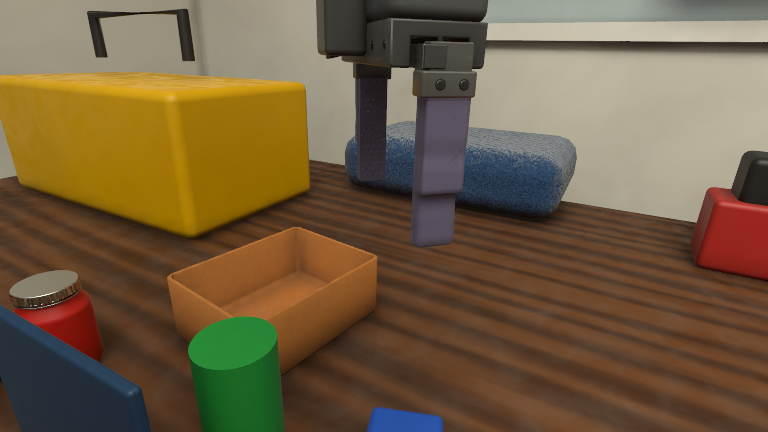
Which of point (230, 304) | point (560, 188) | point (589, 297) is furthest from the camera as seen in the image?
point (560, 188)

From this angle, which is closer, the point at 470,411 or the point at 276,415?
the point at 276,415

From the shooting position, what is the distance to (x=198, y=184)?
740 mm

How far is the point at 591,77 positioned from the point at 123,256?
4.372ft

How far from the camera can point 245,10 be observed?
186.6cm

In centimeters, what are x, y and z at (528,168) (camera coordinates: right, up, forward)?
(28.7, 9.4, 84.1)

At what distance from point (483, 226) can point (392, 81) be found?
37.84 inches

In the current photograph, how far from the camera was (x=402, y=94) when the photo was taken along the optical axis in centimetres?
163.2

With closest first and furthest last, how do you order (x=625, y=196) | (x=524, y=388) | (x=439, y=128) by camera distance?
(x=439, y=128) < (x=524, y=388) < (x=625, y=196)

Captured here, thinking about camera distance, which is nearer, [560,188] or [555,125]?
[560,188]

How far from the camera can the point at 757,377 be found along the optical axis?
0.47 m

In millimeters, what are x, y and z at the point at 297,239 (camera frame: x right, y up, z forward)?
(-129, -35, 634)

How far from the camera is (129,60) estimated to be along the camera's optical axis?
5.856 feet

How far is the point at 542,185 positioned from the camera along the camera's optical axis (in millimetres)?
835

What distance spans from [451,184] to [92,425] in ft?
0.83

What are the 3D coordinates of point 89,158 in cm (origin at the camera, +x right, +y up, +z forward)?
(-57.5, 11.2, 82.8)

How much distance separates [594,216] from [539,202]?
0.17m

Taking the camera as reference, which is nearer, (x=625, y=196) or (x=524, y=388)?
(x=524, y=388)

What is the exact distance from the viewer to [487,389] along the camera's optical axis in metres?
0.44

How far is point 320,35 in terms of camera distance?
22.5 centimetres

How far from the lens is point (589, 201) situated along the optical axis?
1.43 metres

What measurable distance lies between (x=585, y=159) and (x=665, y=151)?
21.9cm

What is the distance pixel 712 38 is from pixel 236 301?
1.34 m
